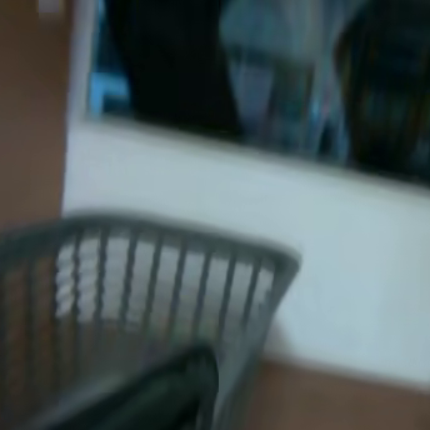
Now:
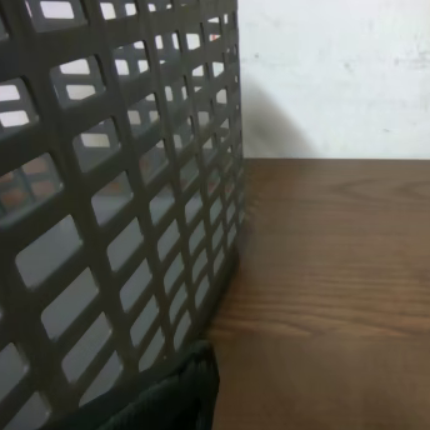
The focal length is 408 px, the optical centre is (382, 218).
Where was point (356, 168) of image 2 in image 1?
[325, 373]
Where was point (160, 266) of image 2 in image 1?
out of view
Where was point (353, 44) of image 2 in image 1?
[343, 288]
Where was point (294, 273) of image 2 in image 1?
out of view
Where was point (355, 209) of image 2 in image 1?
[317, 416]
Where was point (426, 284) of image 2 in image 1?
out of view
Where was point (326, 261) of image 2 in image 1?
out of view
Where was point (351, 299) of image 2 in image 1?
out of view
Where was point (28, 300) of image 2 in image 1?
out of view
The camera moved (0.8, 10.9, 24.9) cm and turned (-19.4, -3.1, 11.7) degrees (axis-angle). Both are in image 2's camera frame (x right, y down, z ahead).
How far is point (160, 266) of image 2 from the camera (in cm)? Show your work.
Same point in image 1: out of view, so can't triangulate
Estimated depth: about 21.2 cm
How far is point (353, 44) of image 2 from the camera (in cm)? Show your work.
Same point in image 1: (343, 288)
Lens distortion: small
Corrected for the turn = (343, 288) rotated by (19.4, 3.1, -11.7) degrees = (366, 154)
Shift in y = 154 - 44 = 110 px
Pixels from centre = 154 - 218 = -64 px
Depth = (focal length * move down - pixels from centre * move ahead) / shift = (408 * 10.9 - (-64) * 24.9) / 110 = (4447.2 - (-1593.6)) / 110 = 6040.8 / 110 = 54.9 cm
